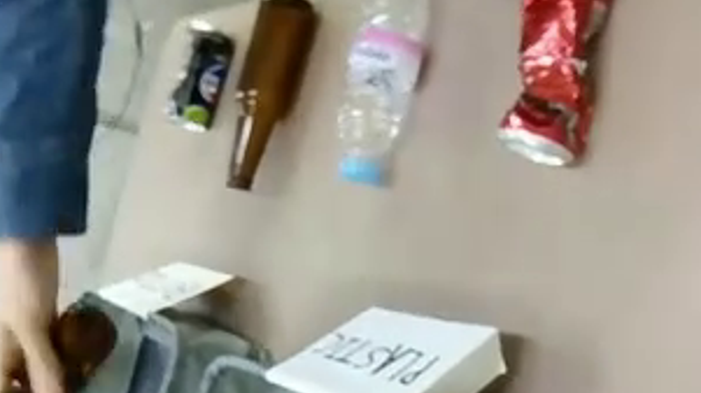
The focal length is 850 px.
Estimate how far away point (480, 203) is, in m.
0.583
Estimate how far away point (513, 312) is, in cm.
54.2
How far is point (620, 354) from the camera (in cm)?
46.9
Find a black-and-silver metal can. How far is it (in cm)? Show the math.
Position in the image: (203, 77)
Opposite edges: (186, 128), (215, 30)
Apparent size = √((215 − 186)² + (128 − 30)²) = 102 px
Actual size ≈ 11.6 cm
Distance from the camera = focal length × actual size ÷ apparent size = 850 × 11.6 ÷ 102 = 96.7 cm
